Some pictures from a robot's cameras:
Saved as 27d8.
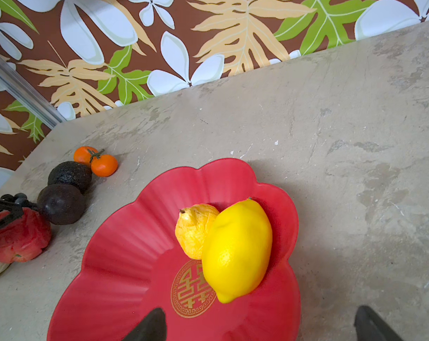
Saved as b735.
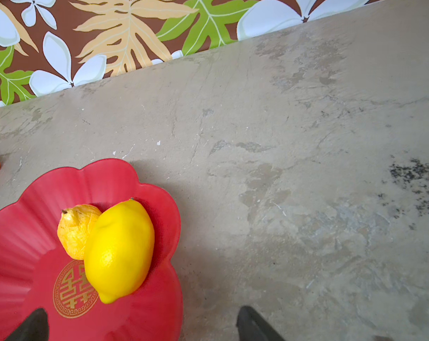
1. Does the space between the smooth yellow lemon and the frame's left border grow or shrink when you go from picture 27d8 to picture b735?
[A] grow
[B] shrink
B
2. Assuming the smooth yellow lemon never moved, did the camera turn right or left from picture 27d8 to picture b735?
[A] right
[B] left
A
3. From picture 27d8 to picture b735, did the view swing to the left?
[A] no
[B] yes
A
